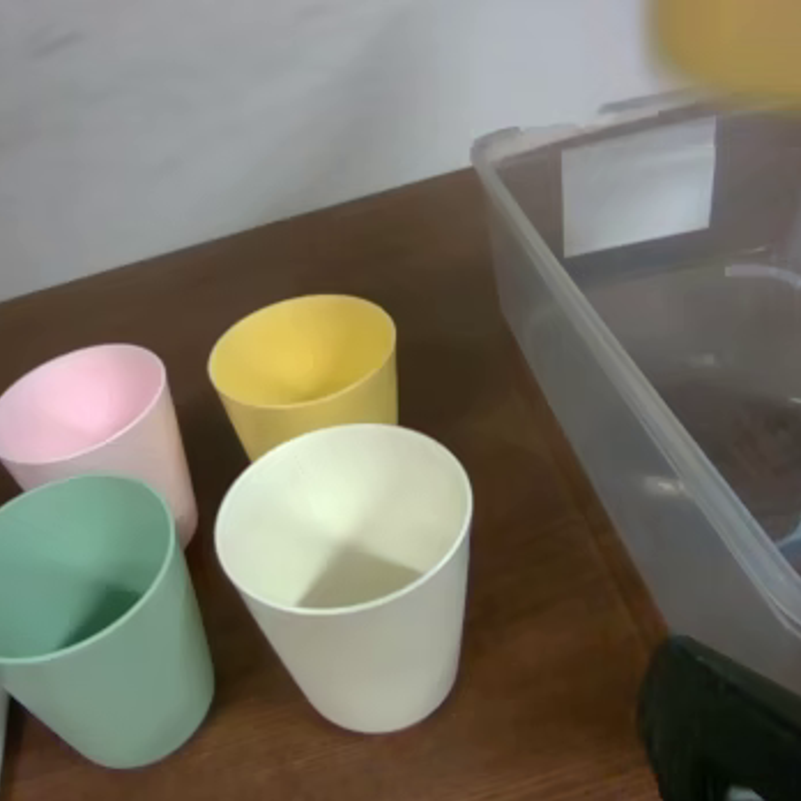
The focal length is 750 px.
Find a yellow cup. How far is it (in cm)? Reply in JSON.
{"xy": [302, 367], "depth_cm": 33.8}
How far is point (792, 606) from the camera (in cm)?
16.0
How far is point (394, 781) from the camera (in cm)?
24.2
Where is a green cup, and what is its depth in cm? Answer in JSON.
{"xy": [72, 620], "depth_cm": 29.1}
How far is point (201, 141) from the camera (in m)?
0.563
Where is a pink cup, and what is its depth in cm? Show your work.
Location: (84, 417)
Edges: (6, 391), (182, 452)
Apparent span = sqrt((182 - 6)**2 + (452 - 391)**2) = 186 px
Physical span ~ 8.0 cm
Distance = focal length * physical span / apparent span = 750 * 8.0 / 186 = 32.3 cm
